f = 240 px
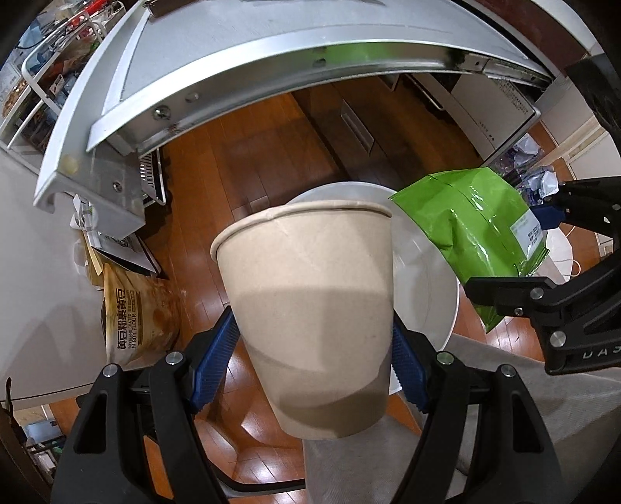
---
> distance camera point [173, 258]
around 777 mm
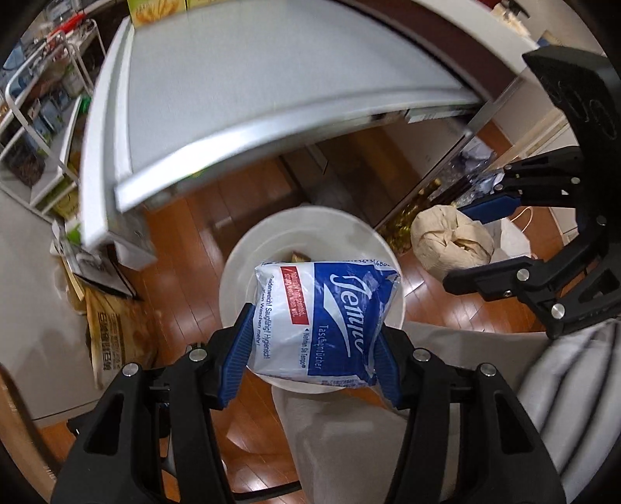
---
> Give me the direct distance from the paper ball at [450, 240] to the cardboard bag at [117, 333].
around 738 mm
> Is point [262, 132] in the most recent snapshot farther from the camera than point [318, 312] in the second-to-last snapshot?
yes
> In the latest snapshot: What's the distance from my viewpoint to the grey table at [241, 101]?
around 137 mm
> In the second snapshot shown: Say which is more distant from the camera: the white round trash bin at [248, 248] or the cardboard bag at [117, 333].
the cardboard bag
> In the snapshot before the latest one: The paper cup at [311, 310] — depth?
around 74 mm
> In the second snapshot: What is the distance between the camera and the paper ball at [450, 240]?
around 115 mm
